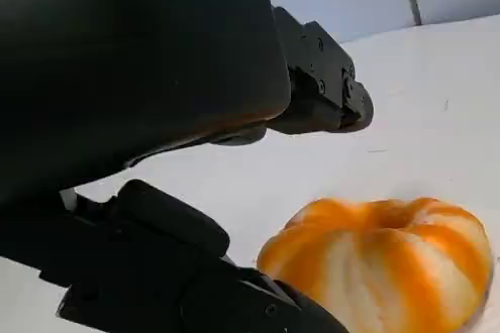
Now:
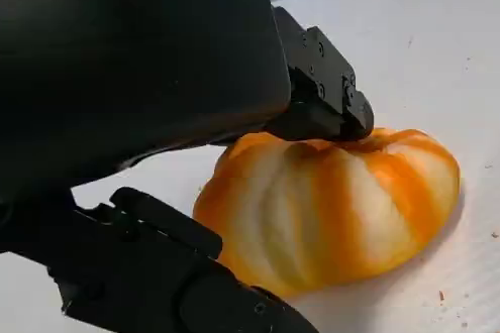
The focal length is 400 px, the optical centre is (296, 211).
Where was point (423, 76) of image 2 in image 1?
[466, 146]
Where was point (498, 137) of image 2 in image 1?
out of view
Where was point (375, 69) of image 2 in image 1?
[415, 136]
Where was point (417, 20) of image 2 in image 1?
[451, 84]
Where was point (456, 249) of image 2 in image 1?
out of view
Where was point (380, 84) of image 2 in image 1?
[423, 153]
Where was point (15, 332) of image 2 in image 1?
out of view
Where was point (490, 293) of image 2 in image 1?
out of view
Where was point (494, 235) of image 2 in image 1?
out of view
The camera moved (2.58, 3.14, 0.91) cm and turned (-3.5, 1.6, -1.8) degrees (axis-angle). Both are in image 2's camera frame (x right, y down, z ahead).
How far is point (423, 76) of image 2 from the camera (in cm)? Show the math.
Match in image 1: (466, 146)
Lens distortion: small
Without the rotation = (466, 146) rotated by (3.5, -1.6, 1.8) degrees = (457, 127)
Shift in y = 127 - 76 = 51 px
Pixels from centre = 127 - 211 = -84 px
Depth = (focal length * move down - pixels from centre * move ahead) / shift = (400 * 3.14 - (-84) * 0.91) / 51 = (1256 - (-76.44)) / 51 = 1332.44 / 51 = 26.1 cm
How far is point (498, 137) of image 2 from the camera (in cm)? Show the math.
Match in image 1: out of view, so can't triangulate
Estimated depth ≈ 19.3 cm
